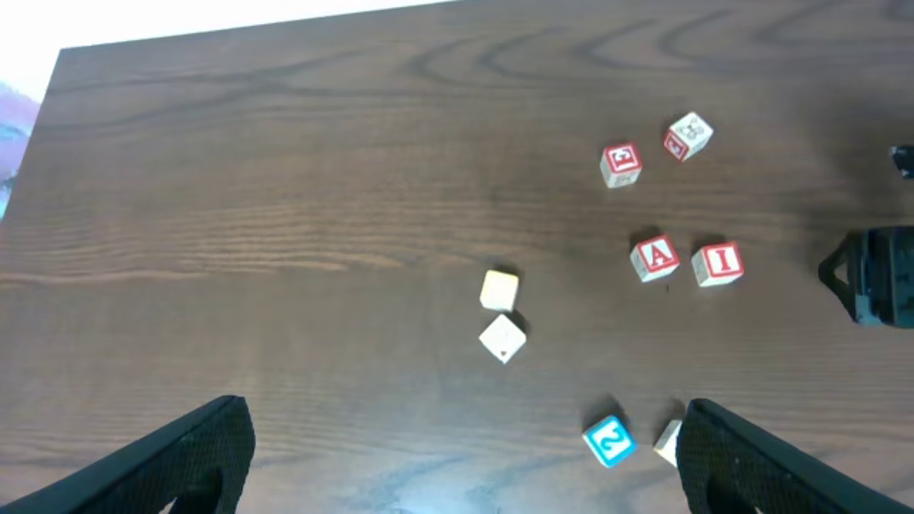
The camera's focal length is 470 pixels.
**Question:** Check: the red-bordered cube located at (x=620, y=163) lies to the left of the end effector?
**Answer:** No

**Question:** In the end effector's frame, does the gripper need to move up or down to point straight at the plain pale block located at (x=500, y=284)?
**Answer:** Down

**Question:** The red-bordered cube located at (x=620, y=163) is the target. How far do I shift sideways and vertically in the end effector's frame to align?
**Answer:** Right 15.5 centimetres, down 4.4 centimetres

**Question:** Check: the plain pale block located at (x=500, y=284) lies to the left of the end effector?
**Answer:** No

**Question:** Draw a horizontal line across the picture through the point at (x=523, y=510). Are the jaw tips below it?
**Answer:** No

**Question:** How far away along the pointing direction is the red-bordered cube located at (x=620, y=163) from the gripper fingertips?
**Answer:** Roughly 37.4 centimetres

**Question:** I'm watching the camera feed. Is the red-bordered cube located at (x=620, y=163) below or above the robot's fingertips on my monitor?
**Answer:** Above

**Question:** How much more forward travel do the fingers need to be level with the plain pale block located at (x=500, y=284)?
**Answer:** Roughly 30.2 centimetres

